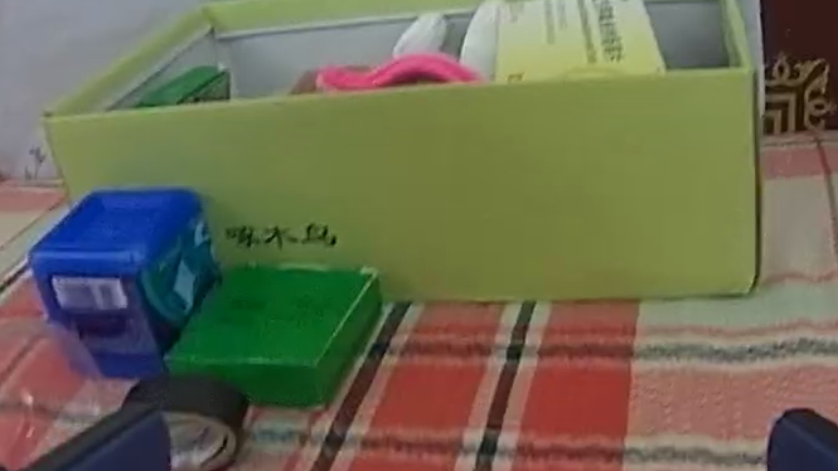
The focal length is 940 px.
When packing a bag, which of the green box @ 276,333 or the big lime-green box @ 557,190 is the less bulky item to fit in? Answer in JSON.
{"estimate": "the green box"}
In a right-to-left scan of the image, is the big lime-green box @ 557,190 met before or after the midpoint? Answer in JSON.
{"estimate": "before"}
